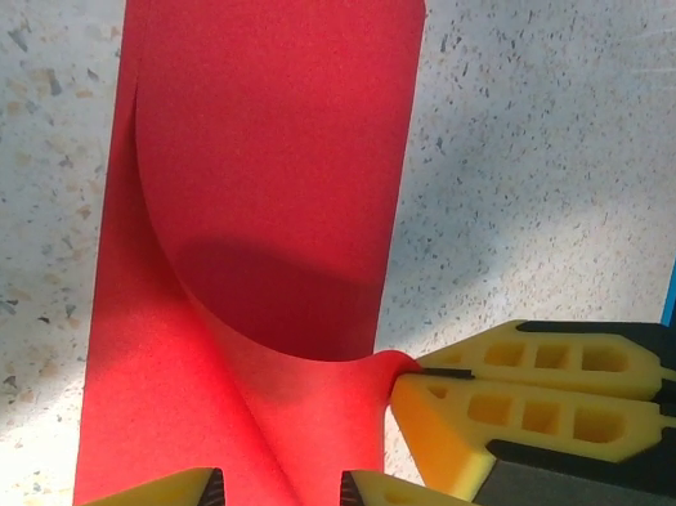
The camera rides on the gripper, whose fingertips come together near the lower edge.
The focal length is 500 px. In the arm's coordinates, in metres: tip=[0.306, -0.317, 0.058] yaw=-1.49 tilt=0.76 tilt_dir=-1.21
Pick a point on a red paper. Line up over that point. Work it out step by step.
Red paper: at (263, 112)
Going straight down, the gripper lands at: (159, 406)
Gap right in the image ≈ 0.033 m
Gap up in the image ≈ 0.072 m
Image right, in the arm's axes = (cos(yaw), sin(yaw)) = (cos(-1.49), sin(-1.49)) = (0.081, -0.997)
Image up, in the arm's axes = (-sin(yaw), cos(yaw)) = (0.997, 0.081)
Move = gap right × image right + gap up × image up = 0.033 × (0.081, -0.997) + 0.072 × (0.997, 0.081) = (0.074, -0.027) m
New position = tip + move = (0.306, -0.317) + (0.074, -0.027) = (0.380, -0.344) m
Distance to move = √(0.074² + (-0.027)²) = 0.079 m
Lined up before moving (within 0.02 m)? 0.079 ≥ 0.02, so no
